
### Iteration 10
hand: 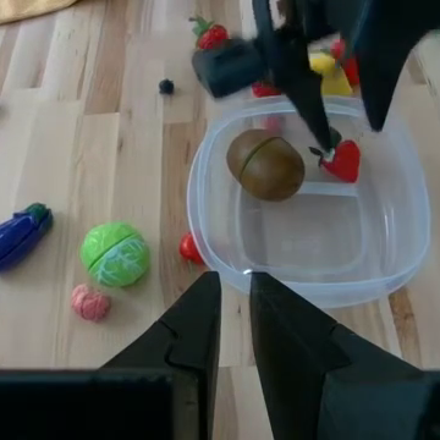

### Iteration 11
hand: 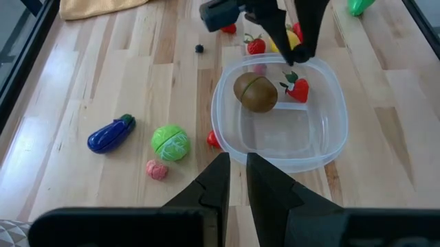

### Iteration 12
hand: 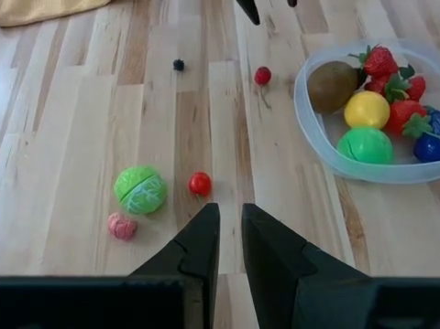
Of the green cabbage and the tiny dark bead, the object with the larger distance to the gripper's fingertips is the tiny dark bead.
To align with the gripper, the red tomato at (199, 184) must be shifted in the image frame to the right.
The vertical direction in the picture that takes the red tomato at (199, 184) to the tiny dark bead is up.
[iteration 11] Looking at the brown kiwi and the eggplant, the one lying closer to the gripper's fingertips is the brown kiwi.
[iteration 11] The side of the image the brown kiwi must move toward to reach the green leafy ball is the left.
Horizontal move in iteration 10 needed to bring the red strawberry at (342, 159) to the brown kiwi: left.
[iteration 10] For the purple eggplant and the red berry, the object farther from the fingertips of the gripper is the purple eggplant.
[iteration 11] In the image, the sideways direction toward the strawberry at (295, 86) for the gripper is right.
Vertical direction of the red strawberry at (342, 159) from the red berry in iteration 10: up
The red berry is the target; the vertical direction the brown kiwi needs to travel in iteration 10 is down.
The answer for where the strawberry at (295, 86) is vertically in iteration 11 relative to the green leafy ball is up.
